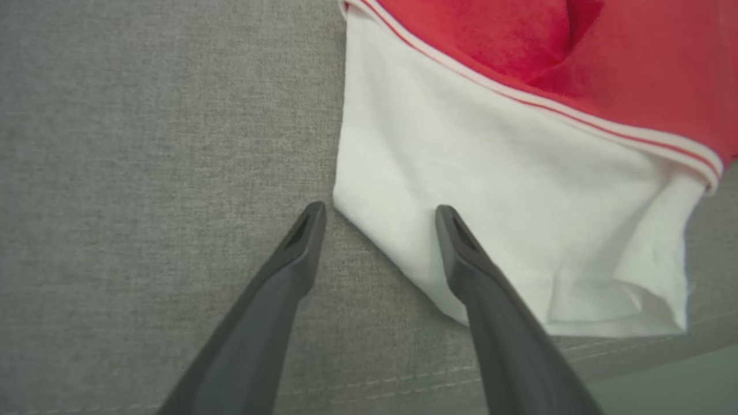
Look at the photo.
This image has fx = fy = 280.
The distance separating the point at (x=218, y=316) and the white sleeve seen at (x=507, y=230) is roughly 106 millimeters.
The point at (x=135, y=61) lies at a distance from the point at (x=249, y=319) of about 107 millimeters.
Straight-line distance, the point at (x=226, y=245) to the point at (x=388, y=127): 73 millimeters.
